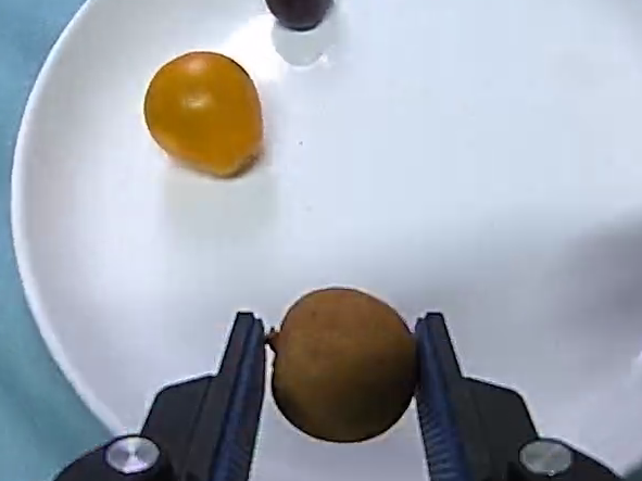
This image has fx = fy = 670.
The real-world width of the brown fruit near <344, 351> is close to 2.4 cm.
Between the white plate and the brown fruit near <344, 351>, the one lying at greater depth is the white plate.
